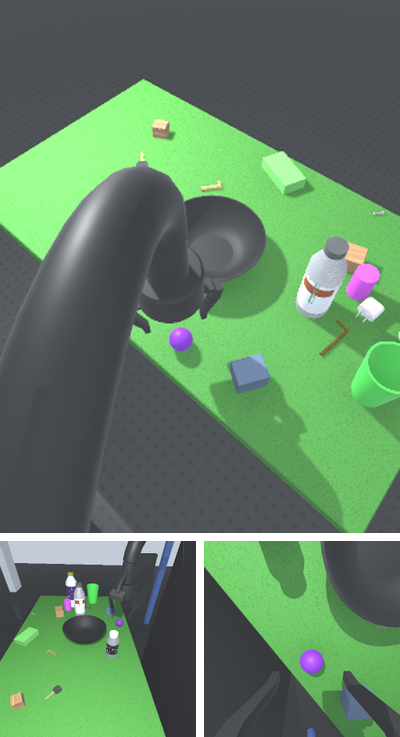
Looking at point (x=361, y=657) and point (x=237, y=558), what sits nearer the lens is point (x=237, y=558).
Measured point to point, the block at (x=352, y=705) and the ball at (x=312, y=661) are 10.0 centimetres apart.
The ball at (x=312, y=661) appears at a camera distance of 17.0 centimetres.
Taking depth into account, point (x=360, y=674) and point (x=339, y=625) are 10.1 centimetres apart.
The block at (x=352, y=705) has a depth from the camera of 19.1 centimetres.
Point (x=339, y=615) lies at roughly 18.2 centimetres from the camera.
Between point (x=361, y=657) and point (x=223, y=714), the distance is 43.0 centimetres.
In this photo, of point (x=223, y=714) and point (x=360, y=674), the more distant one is point (x=223, y=714).
